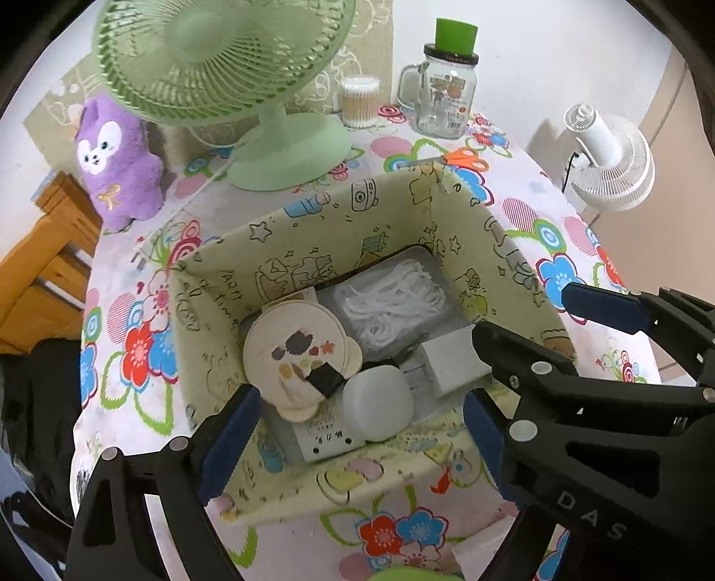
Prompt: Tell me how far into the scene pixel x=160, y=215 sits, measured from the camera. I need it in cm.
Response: It's roughly 29.3 cm from the lens.

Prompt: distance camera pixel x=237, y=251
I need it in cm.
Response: It's about 15.1 cm away.

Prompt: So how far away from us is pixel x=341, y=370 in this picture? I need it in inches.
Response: The camera is 6.7 in from pixel x=341, y=370.

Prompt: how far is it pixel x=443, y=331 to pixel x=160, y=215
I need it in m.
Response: Approximately 0.386 m.

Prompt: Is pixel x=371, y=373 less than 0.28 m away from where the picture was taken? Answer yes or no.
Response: yes

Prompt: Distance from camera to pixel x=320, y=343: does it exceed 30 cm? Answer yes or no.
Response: no

